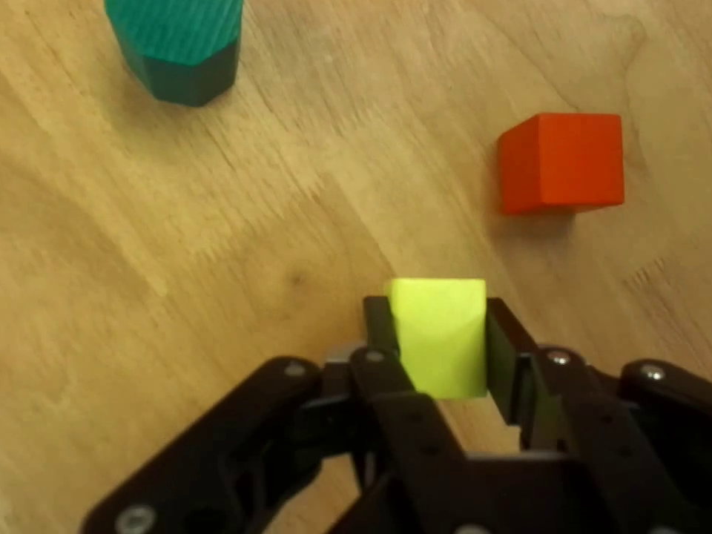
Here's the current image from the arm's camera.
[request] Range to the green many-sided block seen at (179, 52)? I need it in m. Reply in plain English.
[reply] The green many-sided block seen at (179, 52) is at a depth of 0.153 m.
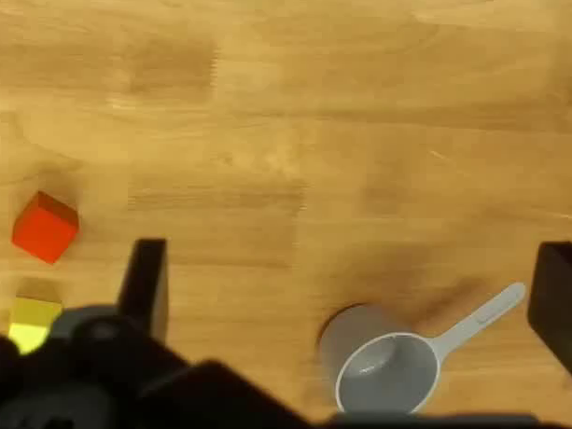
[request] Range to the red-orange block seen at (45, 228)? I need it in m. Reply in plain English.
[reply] The red-orange block seen at (45, 228) is at a depth of 0.437 m.
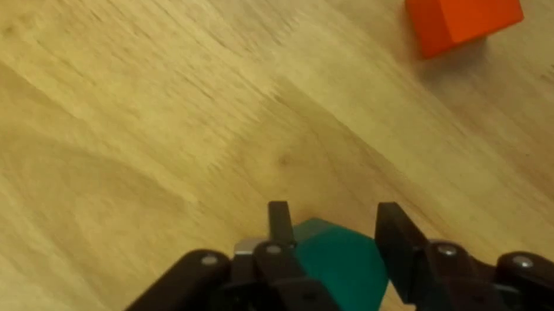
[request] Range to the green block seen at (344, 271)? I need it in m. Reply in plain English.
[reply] The green block seen at (344, 271) is at a depth of 0.153 m.
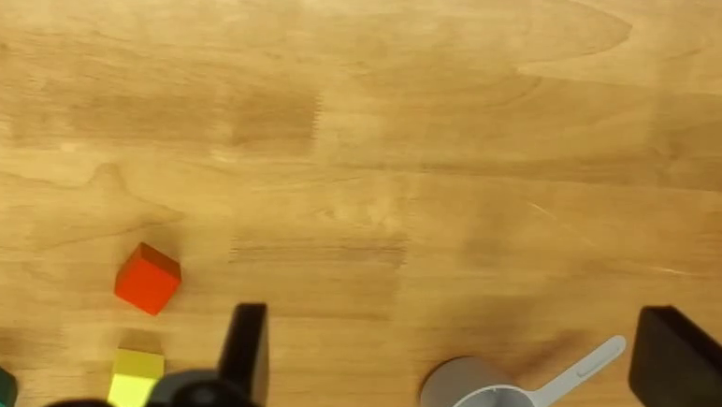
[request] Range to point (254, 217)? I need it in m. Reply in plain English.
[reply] Point (254, 217) is at a depth of 0.481 m.
